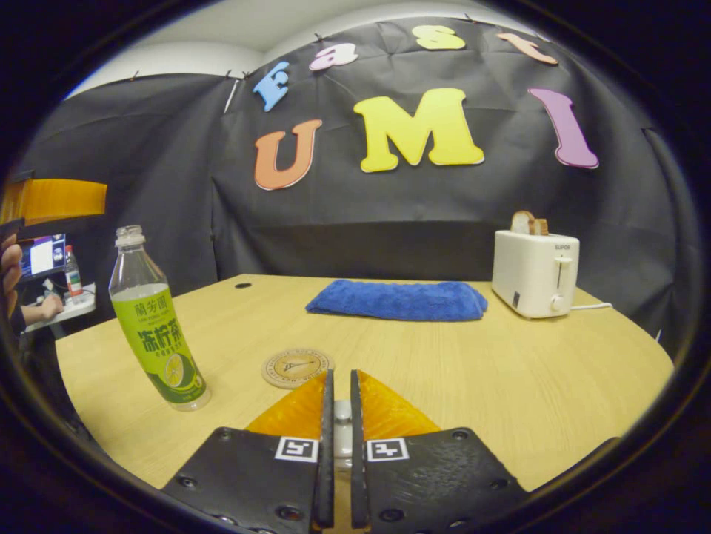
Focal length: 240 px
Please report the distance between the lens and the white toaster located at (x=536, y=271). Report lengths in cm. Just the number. 31
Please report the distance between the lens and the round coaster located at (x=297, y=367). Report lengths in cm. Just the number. 26
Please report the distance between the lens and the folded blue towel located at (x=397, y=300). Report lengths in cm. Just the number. 47
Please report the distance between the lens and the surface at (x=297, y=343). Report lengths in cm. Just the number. 33
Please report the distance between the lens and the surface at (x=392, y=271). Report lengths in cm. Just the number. 67
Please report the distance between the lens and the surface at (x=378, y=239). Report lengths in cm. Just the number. 66
